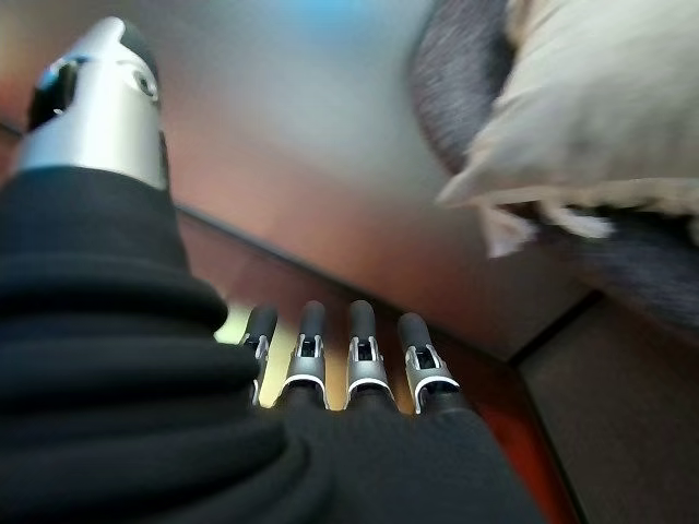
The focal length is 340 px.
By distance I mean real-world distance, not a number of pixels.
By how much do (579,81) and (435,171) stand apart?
1.819ft

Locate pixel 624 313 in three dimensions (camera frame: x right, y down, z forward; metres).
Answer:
(0.750, 0.177, 0.861)

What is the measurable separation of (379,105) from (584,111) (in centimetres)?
53.6

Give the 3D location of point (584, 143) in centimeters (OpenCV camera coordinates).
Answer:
(20.1, -7.6, 26.6)

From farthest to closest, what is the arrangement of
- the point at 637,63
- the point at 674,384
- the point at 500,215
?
the point at 674,384
the point at 500,215
the point at 637,63

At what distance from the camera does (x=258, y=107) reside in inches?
30.70

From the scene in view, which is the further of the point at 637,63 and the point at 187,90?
the point at 187,90

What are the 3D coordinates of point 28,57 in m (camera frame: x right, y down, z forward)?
(-0.661, -0.419, 0.787)

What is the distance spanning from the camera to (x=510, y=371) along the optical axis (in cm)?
102.3

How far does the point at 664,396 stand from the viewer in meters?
0.695

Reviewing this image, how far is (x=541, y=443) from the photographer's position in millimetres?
844

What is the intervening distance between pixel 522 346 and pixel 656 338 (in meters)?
0.310

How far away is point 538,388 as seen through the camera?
0.962 meters

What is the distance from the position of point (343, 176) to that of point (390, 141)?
136mm

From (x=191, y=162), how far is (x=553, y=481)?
1.117 meters

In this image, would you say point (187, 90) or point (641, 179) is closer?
point (641, 179)

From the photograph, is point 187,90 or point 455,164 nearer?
point 455,164

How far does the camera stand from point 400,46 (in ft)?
2.278

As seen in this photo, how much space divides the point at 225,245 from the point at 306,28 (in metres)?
0.528

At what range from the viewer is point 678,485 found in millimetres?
601

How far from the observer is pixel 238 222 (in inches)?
36.38

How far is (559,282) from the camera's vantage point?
914 millimetres

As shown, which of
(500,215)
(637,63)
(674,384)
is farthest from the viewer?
(674,384)
